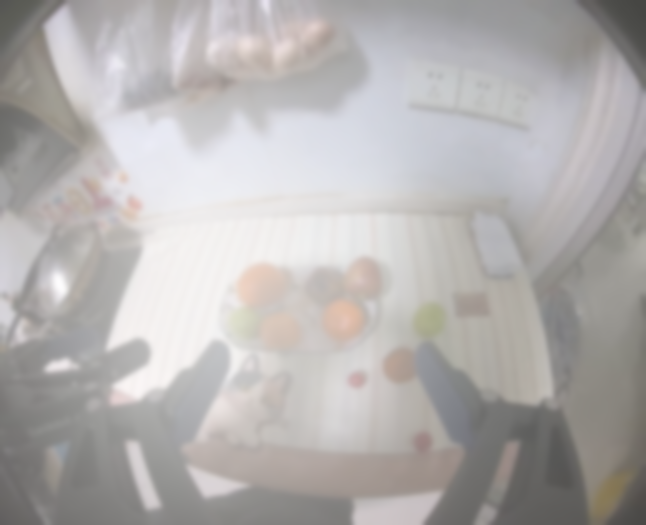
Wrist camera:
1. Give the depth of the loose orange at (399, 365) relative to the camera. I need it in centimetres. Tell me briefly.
About 31.8 cm.
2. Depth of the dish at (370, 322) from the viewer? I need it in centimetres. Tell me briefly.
37.9 cm, roughly.
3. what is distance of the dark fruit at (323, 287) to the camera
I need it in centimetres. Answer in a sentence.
Its depth is about 37.8 cm.
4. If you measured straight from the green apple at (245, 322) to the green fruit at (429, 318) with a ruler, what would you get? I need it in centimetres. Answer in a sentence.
That's roughly 28.3 cm.
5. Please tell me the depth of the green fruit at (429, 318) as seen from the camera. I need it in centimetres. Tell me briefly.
34.8 cm or so.
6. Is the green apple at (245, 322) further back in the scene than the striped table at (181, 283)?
No
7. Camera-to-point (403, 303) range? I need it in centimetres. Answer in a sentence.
The depth is 41.3 cm.
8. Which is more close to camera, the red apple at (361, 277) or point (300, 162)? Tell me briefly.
Going with the red apple at (361, 277).
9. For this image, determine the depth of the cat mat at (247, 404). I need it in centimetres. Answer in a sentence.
I'd estimate 35.0 cm.
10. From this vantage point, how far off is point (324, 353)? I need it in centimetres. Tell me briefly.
38.5 cm from the camera.
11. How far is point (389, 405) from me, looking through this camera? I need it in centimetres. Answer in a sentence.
It's 32.7 cm away.
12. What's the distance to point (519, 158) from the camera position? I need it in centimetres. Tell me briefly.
35.3 cm.
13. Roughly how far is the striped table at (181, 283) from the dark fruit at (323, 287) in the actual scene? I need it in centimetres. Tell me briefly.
Around 33.7 cm.
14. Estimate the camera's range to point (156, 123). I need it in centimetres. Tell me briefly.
34.7 cm, roughly.
